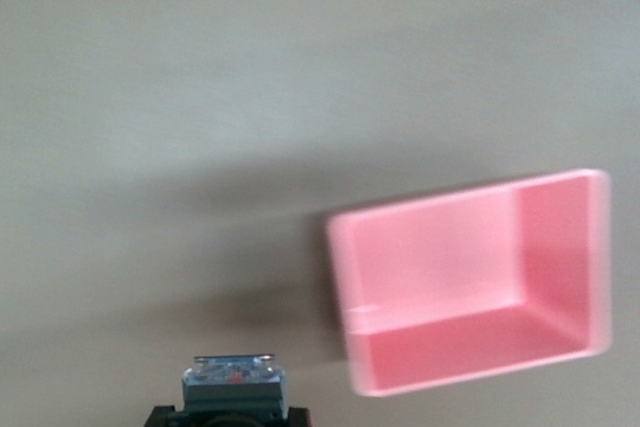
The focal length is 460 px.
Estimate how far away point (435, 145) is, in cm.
30.3
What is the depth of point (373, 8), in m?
0.282
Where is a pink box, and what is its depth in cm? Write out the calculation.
Position in the image: (472, 284)
Edges: (463, 189), (498, 372)
Size in the image = √((498 − 463)² + (372 − 189)²) = 186 px
True size ≈ 12.0 cm
Distance = focal length × true size / size in the image = 460 × 12.0 / 186 = 29.7 cm
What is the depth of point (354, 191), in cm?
30.9
